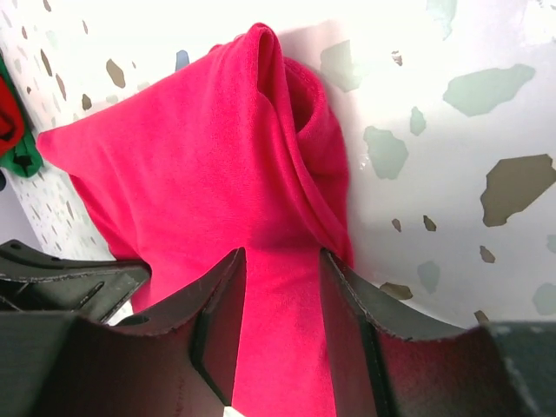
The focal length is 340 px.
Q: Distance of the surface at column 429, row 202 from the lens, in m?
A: Roughly 0.114 metres.
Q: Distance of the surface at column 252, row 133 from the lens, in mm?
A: Roughly 117 millimetres.
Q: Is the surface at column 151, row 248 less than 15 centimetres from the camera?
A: No.
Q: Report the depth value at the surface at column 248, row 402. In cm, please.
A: Roughly 20.1 centimetres.
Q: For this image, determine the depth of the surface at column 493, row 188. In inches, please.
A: Roughly 3.9 inches.
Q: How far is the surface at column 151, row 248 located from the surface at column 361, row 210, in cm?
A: Roughly 14.5 centimetres.
